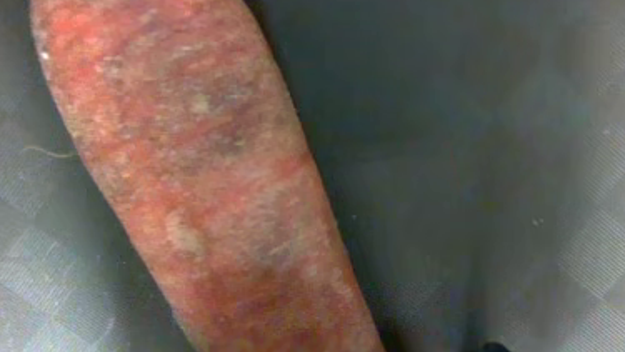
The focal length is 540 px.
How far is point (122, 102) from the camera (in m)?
0.069
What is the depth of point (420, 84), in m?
0.089
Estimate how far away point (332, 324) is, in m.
0.081
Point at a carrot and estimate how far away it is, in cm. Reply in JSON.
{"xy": [160, 67], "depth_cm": 6.9}
